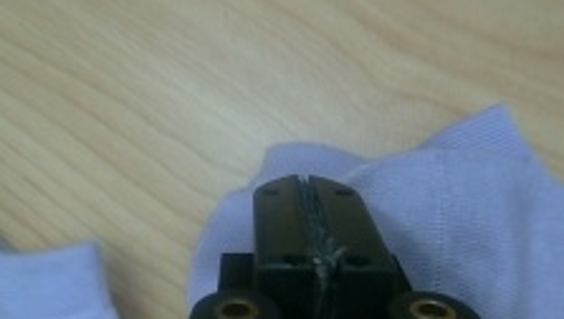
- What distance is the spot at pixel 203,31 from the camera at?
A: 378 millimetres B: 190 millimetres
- B
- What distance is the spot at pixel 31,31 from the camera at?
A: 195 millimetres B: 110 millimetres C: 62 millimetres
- A
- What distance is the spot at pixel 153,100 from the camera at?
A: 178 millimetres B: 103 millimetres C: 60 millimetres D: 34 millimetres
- A
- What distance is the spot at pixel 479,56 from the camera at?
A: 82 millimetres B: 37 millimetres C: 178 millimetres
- C
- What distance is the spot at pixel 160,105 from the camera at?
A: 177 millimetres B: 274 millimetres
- A
